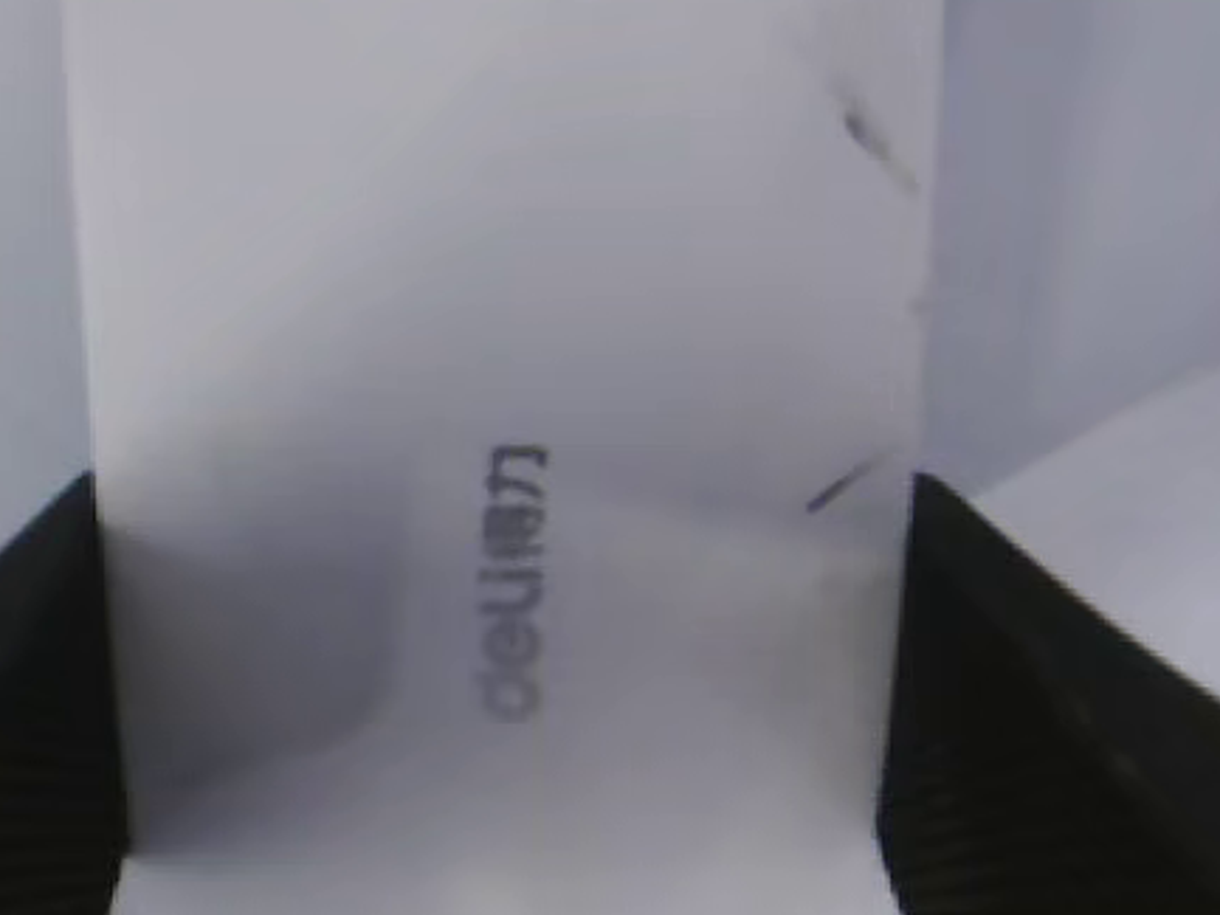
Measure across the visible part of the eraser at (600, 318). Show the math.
Actual span ≈ 5.9 cm
Edges: (83, 318), (919, 318)
Span in pixels = 919 - 83 = 836 px
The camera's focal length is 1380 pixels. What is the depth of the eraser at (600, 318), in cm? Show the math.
Depth = focal length * actual span / span in pixels = 1380 * 5.9 / 836 = 9.7 cm
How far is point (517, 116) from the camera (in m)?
0.093
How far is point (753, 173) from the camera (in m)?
0.094
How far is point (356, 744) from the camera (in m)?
0.104
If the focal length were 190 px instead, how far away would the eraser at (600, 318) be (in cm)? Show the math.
Depth = focal length * actual span / span in pixels = 190 * 5.9 / 836 = 1.3 cm
